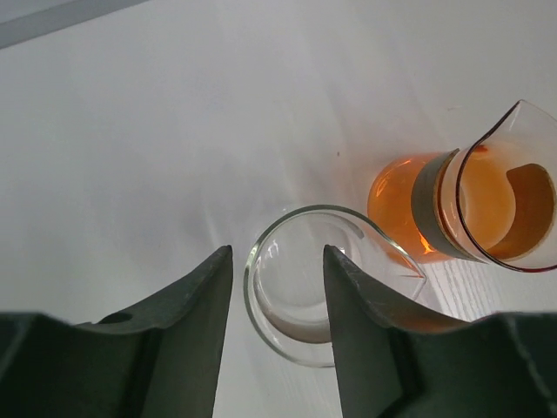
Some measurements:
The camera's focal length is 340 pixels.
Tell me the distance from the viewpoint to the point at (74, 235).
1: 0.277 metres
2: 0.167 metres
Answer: 1
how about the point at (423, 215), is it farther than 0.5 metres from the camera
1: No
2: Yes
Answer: 1
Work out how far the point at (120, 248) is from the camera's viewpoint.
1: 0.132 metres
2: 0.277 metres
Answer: 2
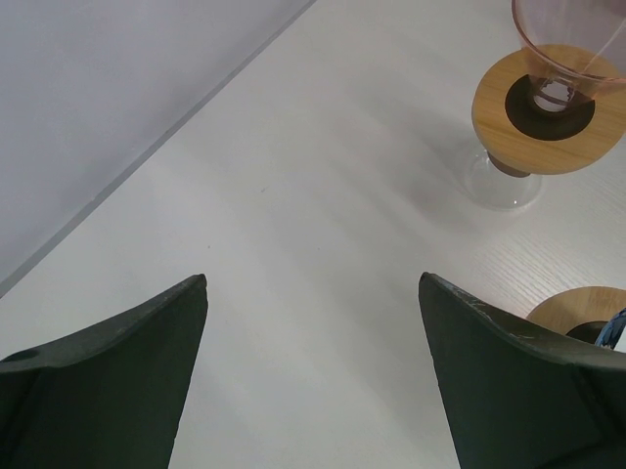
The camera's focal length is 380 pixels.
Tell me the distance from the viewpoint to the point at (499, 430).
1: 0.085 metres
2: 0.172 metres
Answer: 1
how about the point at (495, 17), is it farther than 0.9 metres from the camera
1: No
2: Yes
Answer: 1
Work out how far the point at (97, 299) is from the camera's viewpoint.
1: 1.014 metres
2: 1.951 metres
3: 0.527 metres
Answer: 3
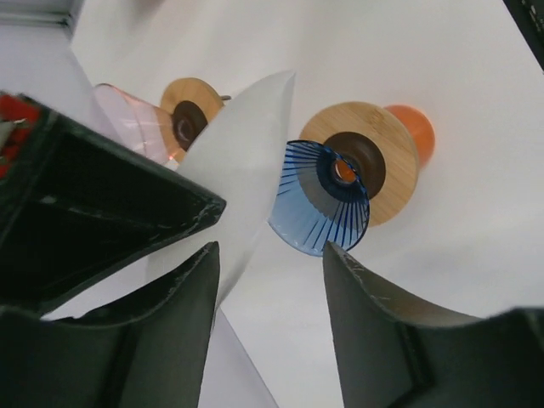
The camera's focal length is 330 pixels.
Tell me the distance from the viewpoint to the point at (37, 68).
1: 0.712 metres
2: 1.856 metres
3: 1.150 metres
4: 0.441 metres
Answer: 1
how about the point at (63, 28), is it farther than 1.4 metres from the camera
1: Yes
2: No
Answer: 2
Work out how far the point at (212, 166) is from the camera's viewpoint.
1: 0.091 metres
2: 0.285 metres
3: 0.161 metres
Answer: 3
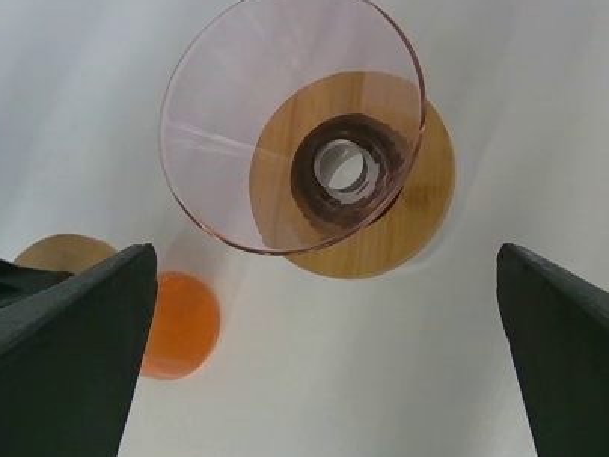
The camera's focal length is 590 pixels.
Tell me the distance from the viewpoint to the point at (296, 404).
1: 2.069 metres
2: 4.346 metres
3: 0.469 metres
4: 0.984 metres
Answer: 3
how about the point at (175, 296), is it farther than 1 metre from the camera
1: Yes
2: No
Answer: 2
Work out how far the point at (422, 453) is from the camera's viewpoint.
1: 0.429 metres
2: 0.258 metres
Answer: 1
